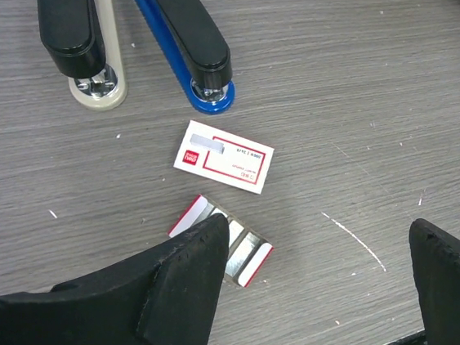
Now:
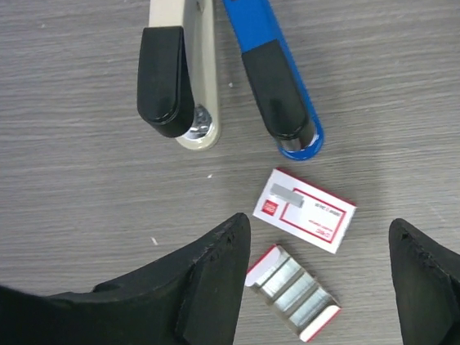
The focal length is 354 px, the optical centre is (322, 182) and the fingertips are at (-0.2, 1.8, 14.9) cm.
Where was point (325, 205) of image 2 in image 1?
[246, 149]
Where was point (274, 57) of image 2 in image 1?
[188, 1]
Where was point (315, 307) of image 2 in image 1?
[247, 254]
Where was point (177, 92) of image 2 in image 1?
[90, 24]
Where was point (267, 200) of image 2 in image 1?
[187, 150]
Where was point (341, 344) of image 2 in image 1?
[277, 285]
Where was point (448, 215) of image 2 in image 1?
[351, 152]
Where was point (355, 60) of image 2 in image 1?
[253, 25]
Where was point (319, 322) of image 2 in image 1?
[253, 267]
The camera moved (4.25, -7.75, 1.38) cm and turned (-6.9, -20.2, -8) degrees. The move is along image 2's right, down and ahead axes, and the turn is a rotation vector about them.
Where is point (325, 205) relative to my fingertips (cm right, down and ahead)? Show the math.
Match in image 1: (246, 149)
Lens distortion: small
With the camera's turn undone = (246, 149) rotated by (6.9, 20.2, 8) degrees = (380, 104)
Shift in y = 104 - 205 = -101 px
Pixels from centre = 104 - 182 = -78 px
Depth = (focal length × move down - pixels from centre × move ahead) / shift = (354 × (-7.75) - (-78) × 1.38) / (-101) = (-2743.5 - (-107.64)) / (-101) = -2635.86 / (-101) = 26.1 cm
Right of the camera = (x - centre x) × depth / focal length = (325 - 322) × 26.1 / 354 = 0.2 cm
Down from the camera = (y - centre y) × depth / focal length = (205 - 182) × 26.1 / 354 = 1.7 cm
Offset = (right, down, depth) - fingertips = (0.2, 1.7, 26.1) - (-0.2, 1.8, 14.9) = (0.4, -0.1, 11.2) cm
If I closed now, would that point be between the fingertips? no
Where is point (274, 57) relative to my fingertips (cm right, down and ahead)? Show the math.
Match in image 1: (188, 1)
Lens distortion: small
With the camera's turn undone = (188, 1) rotated by (6.9, 20.2, 8) degrees = (343, -53)
Shift in y = -53 - 57 = -110 px
Pixels from centre = -53 - 182 = -235 px
Depth = (focal length × move down - pixels from centre × move ahead) / shift = (354 × (-7.75) - (-235) × 1.38) / (-110) = (-2743.5 - (-324.3)) / (-110) = -2419.2 / (-110) = 22.0 cm
Right of the camera = (x - centre x) × depth / focal length = (274 - 322) × 22.0 / 354 = -3.0 cm
Down from the camera = (y - centre y) × depth / focal length = (57 - 182) × 22.0 / 354 = -7.8 cm
Offset = (right, down, depth) - fingertips = (-3.0, -7.8, 22.0) - (-0.2, 1.8, 14.9) = (-2.8, -9.6, 7.1) cm
If I closed now, would that point be between the fingertips? no
